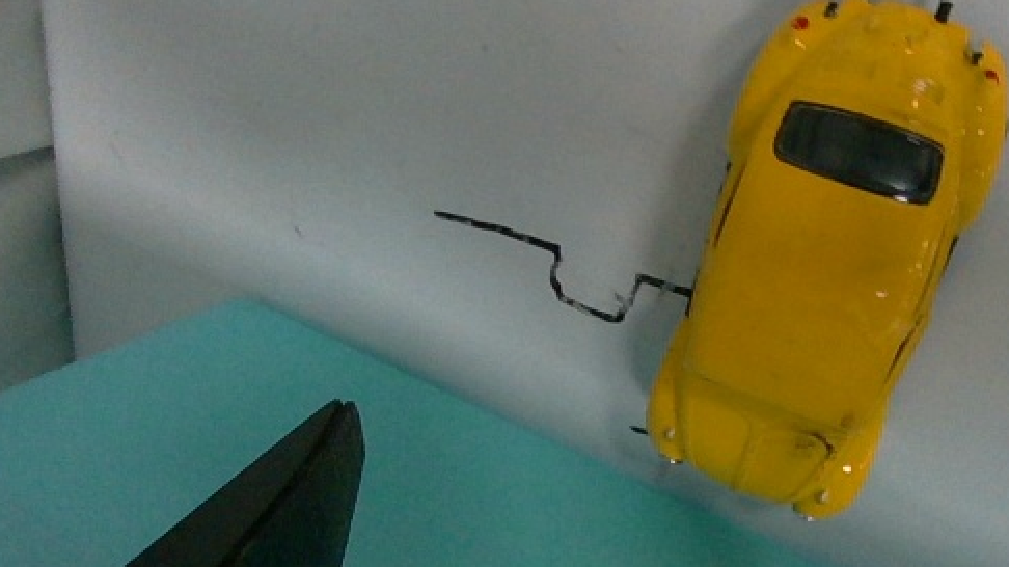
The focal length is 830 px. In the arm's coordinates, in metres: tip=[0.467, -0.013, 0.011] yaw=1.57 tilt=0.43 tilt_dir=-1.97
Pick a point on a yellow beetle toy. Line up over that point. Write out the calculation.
Yellow beetle toy: pixel (837, 262)
Spot straight below the gripper: (757, 282)
Gap right in the picture ≈ 0.013 m
Gap up in the picture ≈ 0.006 m
Picture right, in the arm's axes = (cos(yaw), sin(yaw)) = (cos(1.57), sin(1.57)) = (0.001, 1.000)
Picture up, in the arm's axes = (-sin(yaw), cos(yaw)) = (-1.000, 0.001)
Move = gap right × picture right + gap up × picture up = 0.013 × (0.001, 1.000) + 0.006 × (-1.000, 0.001) = (-0.006, 0.013) m
Goal = tip + move = (0.467, -0.013) + (-0.006, 0.013) = (0.461, 0.000) m
Length of the move = √((-0.006)² + 0.013²) = 0.014 m
Lined up to begin with (within 0.02 m)? 0.014 < 0.02, so yes
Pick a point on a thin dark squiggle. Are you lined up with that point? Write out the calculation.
Thin dark squiggle: pixel (549, 266)
Spot straight below the gripper: (757, 282)
Gap right in the picture ≈ -0.055 m
Gap up in the picture ≈ -0.020 m
Picture right, in the arm's axes = (cos(yaw), sin(yaw)) = (cos(1.57), sin(1.57)) = (0.001, 1.000)
Picture up, in the arm's axes = (-sin(yaw), cos(yaw)) = (-1.000, 0.001)
Move = gap right × picture right + gap up × picture up = -0.055 × (0.001, 1.000) + (-0.020) × (-1.000, 0.001) = (0.020, -0.055) m
Goal = tip + move = (0.467, -0.013) + (0.020, -0.055) = (0.487, -0.068) m
Length of the move = √(0.020² + (-0.055)²) = 0.059 m
Lined up (within 0.02 m)? 0.059 ≥ 0.02, so no
